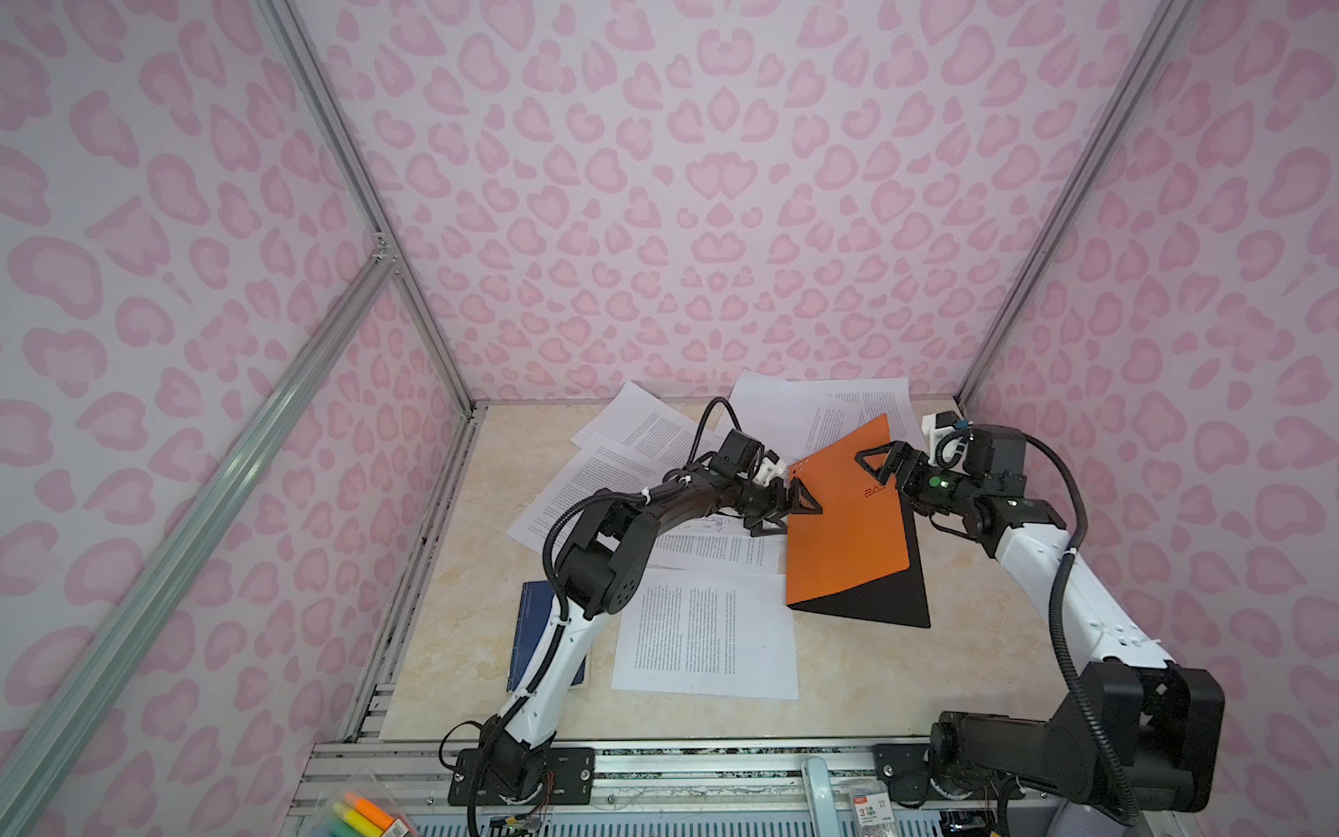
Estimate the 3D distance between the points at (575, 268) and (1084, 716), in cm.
97.8
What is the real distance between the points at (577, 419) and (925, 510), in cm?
76.9
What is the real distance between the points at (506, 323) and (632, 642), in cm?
69.4
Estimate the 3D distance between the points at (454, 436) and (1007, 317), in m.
1.241
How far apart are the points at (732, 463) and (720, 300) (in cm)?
38.9
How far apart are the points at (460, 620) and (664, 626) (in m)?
0.355
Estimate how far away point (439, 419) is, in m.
1.170
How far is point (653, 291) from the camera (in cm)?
105.1
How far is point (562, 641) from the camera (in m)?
0.626
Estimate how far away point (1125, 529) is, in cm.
83.6
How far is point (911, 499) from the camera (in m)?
0.748
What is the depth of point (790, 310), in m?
1.088
